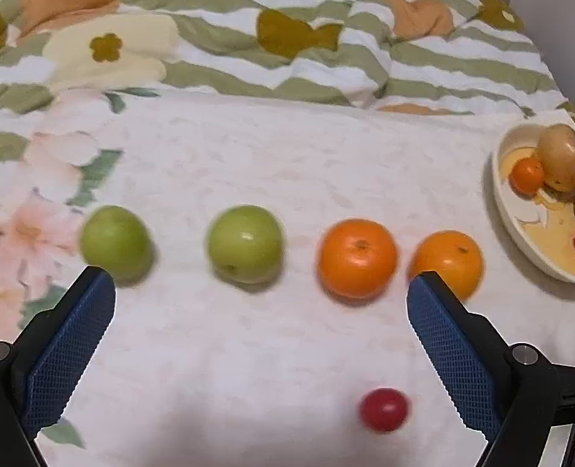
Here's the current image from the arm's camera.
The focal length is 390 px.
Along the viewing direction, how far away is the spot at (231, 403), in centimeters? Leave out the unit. 24
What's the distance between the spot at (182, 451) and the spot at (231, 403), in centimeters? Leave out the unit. 5
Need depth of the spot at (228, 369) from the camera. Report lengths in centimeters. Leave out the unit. 25
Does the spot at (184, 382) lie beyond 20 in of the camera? no
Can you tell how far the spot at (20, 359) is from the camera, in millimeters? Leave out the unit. 66
